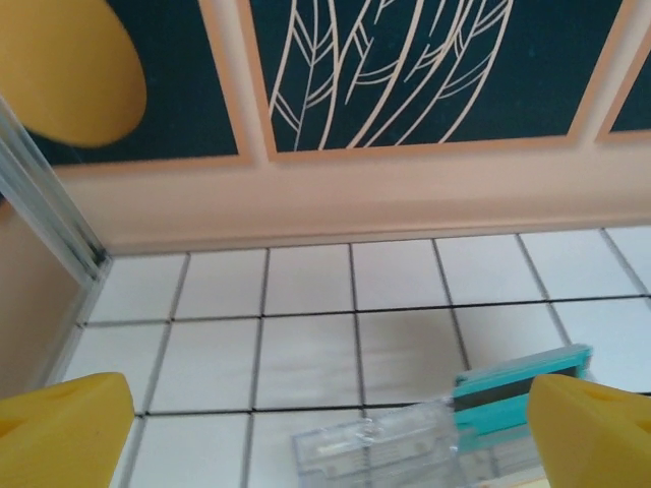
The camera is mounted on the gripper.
- tool-frame planar TCP move to the teal card at (518, 391): 120 millimetres to the right, then 120 millimetres down.
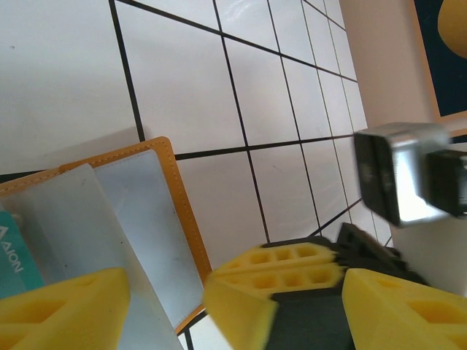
- tool-frame planar TCP move to the teal card at (10, 251): 79 millimetres to the left, then 4 millimetres up.
